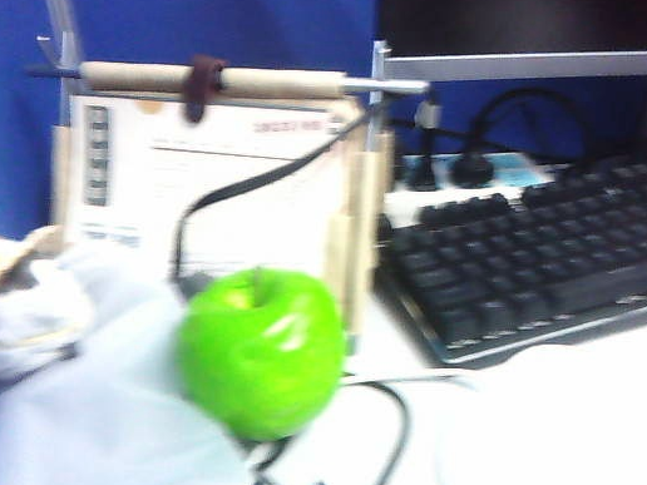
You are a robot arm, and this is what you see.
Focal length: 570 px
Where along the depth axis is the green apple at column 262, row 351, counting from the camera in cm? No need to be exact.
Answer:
24cm
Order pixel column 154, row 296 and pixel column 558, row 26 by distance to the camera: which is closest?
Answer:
pixel column 154, row 296
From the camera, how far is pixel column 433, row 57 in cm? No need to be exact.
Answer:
37cm
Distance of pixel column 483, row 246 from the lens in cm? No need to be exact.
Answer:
37cm
